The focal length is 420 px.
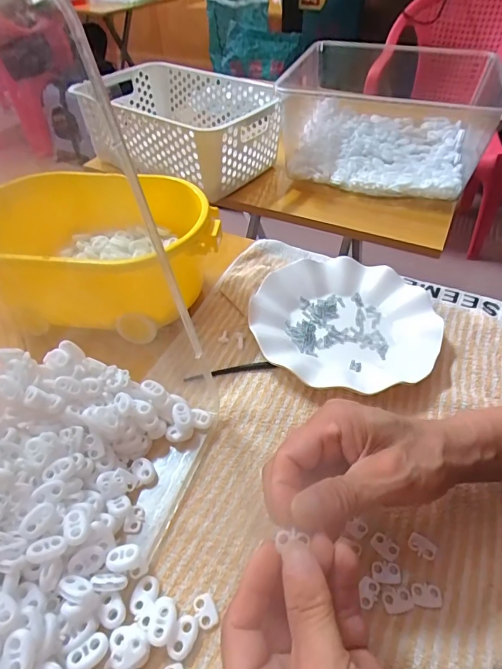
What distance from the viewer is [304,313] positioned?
17.71 inches

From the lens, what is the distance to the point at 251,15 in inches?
52.89

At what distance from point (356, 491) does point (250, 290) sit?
280 millimetres

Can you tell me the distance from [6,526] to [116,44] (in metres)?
2.631

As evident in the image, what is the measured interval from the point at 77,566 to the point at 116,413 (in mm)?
102

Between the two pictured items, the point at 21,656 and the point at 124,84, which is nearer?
the point at 21,656

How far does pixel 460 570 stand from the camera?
280 millimetres

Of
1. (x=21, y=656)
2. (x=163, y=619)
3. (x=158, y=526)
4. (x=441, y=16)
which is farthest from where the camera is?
(x=441, y=16)

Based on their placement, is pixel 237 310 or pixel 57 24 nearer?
pixel 237 310

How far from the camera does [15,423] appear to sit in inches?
11.91

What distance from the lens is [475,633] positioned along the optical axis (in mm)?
255

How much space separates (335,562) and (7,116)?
2.285m

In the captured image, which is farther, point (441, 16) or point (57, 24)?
point (57, 24)

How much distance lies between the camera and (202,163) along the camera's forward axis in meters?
0.587

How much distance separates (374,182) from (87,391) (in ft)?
1.713

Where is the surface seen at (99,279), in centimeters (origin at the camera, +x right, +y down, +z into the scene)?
(-13.0, -4.8, 36.4)

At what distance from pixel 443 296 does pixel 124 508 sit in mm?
390

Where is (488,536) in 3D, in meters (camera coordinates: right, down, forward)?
(0.164, 0.139, 0.293)

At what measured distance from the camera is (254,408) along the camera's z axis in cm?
36.9

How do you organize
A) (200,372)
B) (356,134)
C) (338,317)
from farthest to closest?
(356,134), (338,317), (200,372)

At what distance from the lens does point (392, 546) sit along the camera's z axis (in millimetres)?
288

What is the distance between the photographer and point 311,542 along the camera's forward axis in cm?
22.7

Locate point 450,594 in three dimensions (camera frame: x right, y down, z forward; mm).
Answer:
(127, 165, 270)
